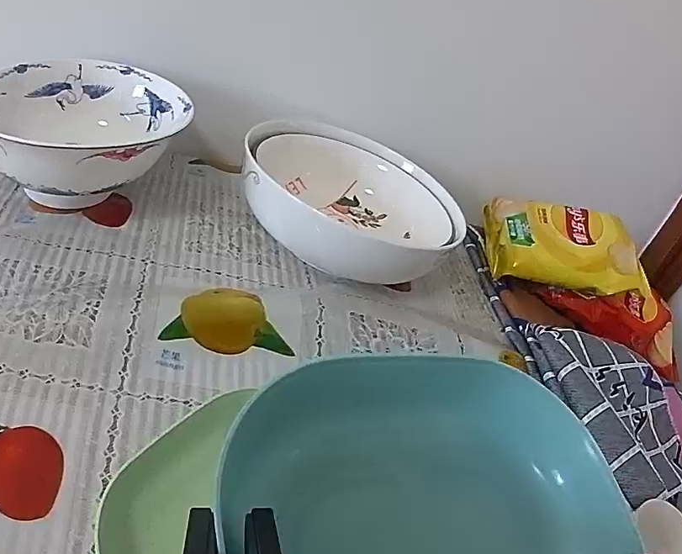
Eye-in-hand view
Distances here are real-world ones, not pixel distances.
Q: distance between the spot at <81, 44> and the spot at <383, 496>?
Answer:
~18.2 inches
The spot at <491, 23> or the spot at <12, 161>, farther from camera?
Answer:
The spot at <491, 23> sits farther back.
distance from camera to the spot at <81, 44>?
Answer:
16.1 inches, roughly.
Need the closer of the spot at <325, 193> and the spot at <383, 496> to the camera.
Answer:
Closer: the spot at <383, 496>
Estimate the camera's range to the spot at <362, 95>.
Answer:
It's about 20.0 inches away.
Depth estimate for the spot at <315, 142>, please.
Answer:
19.2 inches or so.
